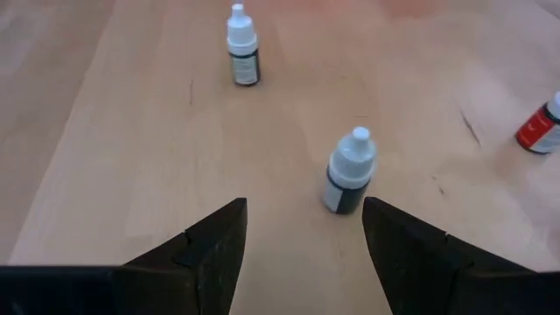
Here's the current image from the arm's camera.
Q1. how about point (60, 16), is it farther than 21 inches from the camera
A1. No

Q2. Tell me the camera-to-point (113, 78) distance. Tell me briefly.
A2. In this image, the depth of point (113, 78) is roughly 7.7 inches.

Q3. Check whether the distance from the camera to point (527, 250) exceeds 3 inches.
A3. Yes

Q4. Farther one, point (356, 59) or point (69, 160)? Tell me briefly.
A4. As for point (356, 59) and point (69, 160), the farther away is point (356, 59).

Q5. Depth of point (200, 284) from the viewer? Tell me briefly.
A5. The distance from the camera to point (200, 284) is 2.4 inches.

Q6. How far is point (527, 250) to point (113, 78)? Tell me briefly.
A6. The vector from point (527, 250) to point (113, 78) has a length of 10.1 inches.

